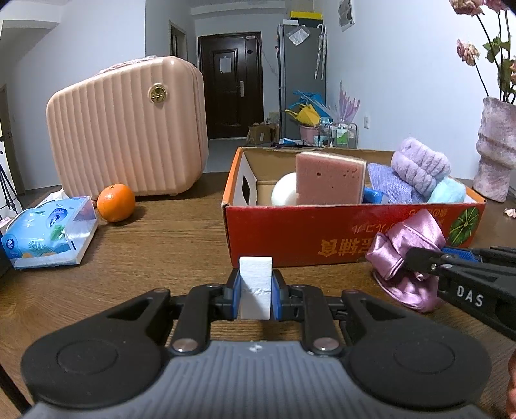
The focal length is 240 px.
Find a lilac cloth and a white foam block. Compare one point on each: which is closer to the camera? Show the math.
Lilac cloth: pixel (390, 184), depth: about 26.8 cm
White foam block: pixel (255, 284), depth: about 14.3 cm
Comparison: 14.3 < 26.8
Closer: white foam block
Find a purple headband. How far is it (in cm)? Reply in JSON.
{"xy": [419, 164], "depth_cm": 23.9}
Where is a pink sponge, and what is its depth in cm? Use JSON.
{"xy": [329, 179], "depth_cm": 23.0}
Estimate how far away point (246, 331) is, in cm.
17.4
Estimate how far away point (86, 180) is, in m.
0.360
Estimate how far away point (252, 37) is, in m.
3.532
